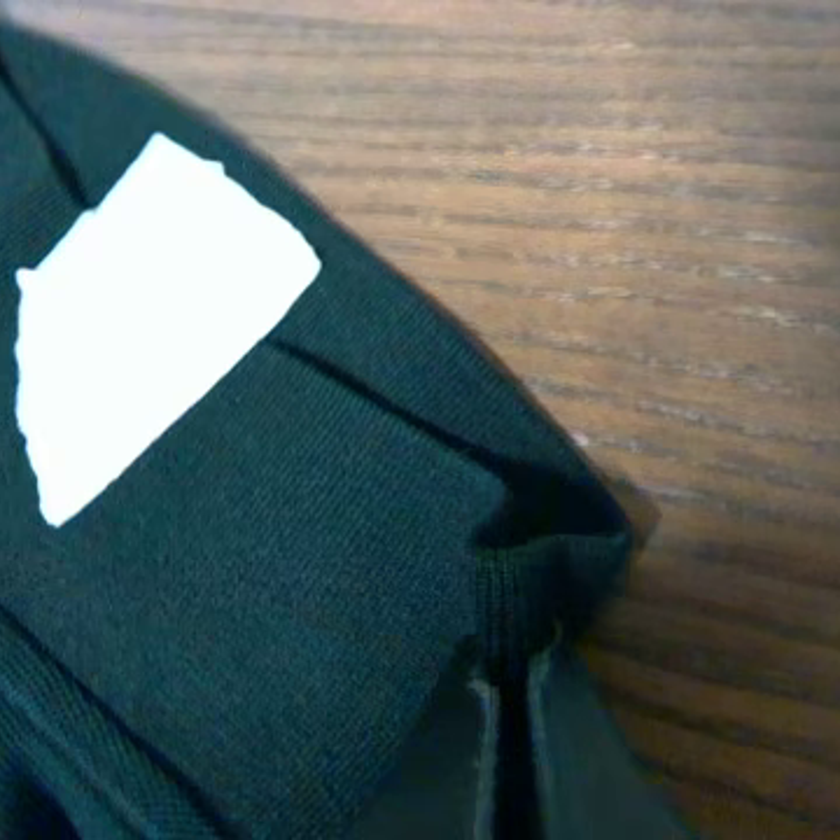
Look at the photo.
Measured from the camera, the white label is 13 cm away.
The span of the white label from edge to edge is 6 cm.
